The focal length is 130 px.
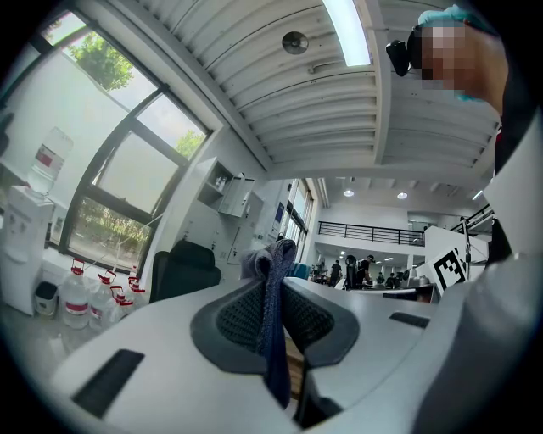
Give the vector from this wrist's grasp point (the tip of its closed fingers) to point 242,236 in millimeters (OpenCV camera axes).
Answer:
(-341, 202, 1399)

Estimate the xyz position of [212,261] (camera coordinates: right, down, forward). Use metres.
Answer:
(-0.465, 0.380, 0.962)

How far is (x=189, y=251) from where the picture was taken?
0.87 metres

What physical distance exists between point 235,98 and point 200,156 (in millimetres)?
998

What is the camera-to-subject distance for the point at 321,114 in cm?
138.2

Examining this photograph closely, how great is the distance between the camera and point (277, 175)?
98.63 inches

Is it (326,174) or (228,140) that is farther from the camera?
(326,174)

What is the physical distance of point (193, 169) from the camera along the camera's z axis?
1311 millimetres

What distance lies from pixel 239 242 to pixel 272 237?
160.5 cm

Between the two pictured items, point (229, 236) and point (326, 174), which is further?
point (326, 174)

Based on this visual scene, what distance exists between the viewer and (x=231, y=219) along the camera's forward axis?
1.34 metres

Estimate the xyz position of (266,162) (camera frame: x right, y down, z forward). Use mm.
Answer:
(-65, -1018, 2404)

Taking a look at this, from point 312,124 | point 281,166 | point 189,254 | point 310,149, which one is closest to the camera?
point 189,254

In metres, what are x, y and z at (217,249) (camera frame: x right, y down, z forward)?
(-0.522, 0.349, 1.211)

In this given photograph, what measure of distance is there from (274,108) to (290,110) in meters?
0.22

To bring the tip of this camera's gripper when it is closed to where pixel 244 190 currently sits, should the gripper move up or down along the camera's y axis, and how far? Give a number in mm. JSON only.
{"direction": "up", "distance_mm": 294}

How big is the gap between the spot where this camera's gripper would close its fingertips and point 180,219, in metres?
1.11

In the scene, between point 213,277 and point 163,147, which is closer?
point 213,277

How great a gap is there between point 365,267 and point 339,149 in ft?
10.98

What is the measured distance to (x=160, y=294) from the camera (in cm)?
64.8

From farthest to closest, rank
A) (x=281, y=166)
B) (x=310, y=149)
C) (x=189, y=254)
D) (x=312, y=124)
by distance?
(x=281, y=166) > (x=310, y=149) > (x=312, y=124) > (x=189, y=254)

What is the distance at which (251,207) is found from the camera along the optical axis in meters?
1.61

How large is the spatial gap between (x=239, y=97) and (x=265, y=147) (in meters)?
0.99

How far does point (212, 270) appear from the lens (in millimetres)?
982

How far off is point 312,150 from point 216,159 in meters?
1.63

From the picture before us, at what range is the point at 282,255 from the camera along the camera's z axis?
10.1 cm

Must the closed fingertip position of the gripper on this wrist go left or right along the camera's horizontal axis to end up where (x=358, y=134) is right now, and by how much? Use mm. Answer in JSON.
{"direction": "right", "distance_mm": 1246}
